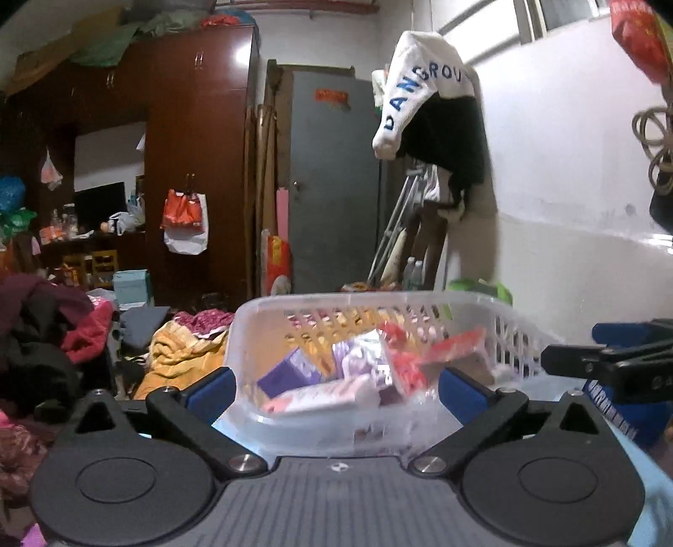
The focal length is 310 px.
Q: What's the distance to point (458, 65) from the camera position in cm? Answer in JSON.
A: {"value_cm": 102.3}
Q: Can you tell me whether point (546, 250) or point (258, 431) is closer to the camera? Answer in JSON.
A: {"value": "point (258, 431)"}
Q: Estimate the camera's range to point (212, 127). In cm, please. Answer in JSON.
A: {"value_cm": 184.9}
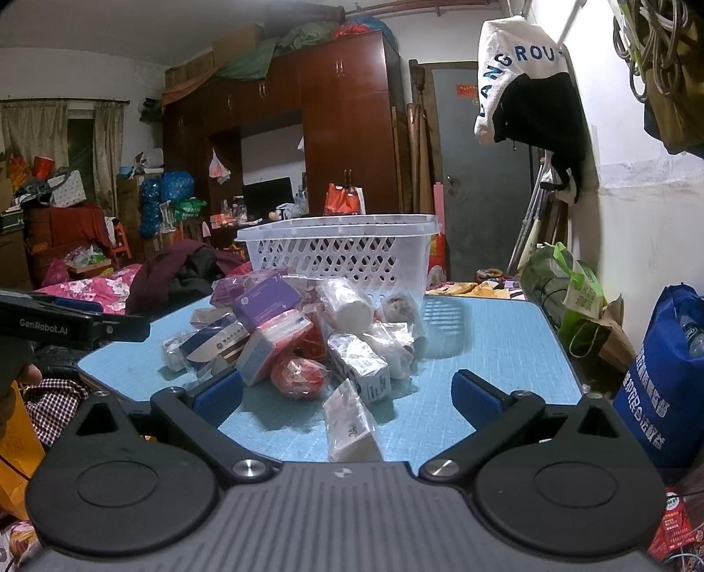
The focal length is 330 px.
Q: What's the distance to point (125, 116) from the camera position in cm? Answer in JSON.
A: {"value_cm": 285.3}
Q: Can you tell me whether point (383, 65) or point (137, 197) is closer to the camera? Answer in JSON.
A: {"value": "point (383, 65)"}
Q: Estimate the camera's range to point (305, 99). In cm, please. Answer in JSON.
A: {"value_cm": 244.3}
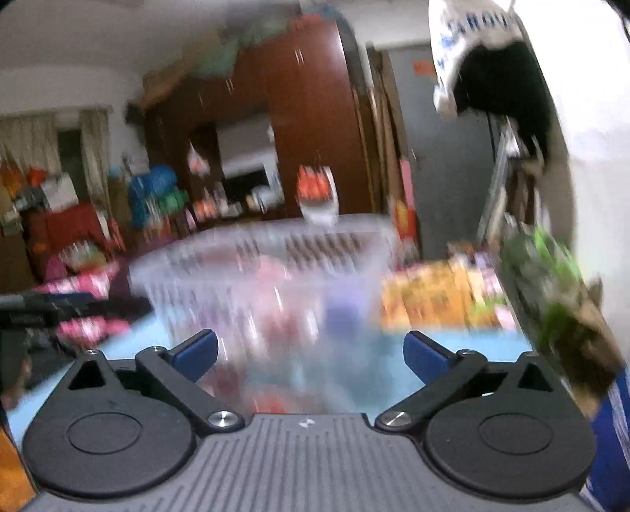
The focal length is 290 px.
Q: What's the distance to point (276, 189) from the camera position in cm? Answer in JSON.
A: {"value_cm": 274.4}
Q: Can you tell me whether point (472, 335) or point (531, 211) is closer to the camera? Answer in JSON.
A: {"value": "point (472, 335)"}
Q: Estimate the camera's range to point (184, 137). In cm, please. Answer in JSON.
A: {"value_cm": 286.3}
